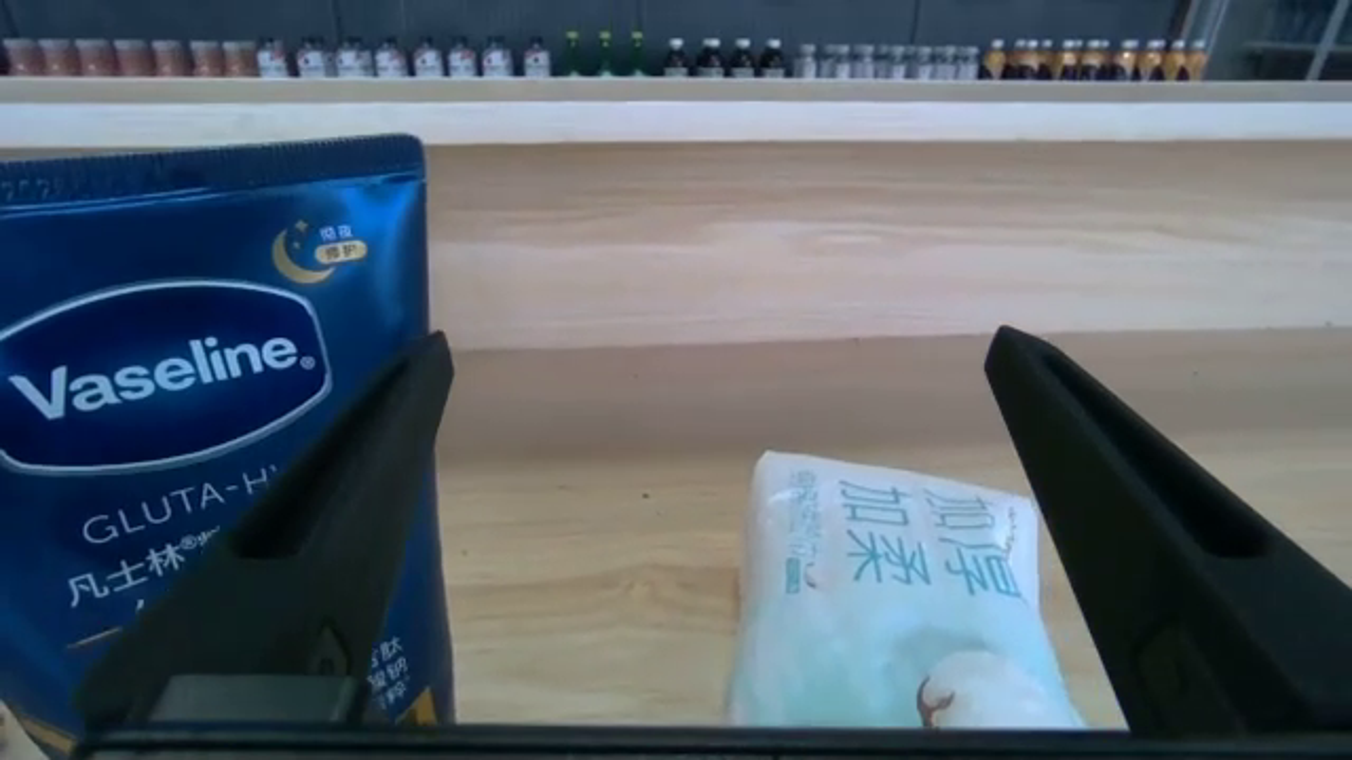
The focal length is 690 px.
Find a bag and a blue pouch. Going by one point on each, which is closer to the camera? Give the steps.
Bag: pixel (894, 634), depth ≈ 18.0 cm
Blue pouch: pixel (172, 400), depth ≈ 9.9 cm
Comparison: 9.9 < 18.0
Answer: blue pouch
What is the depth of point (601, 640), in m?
0.260
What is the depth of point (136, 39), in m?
1.572
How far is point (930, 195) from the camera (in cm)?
41.2
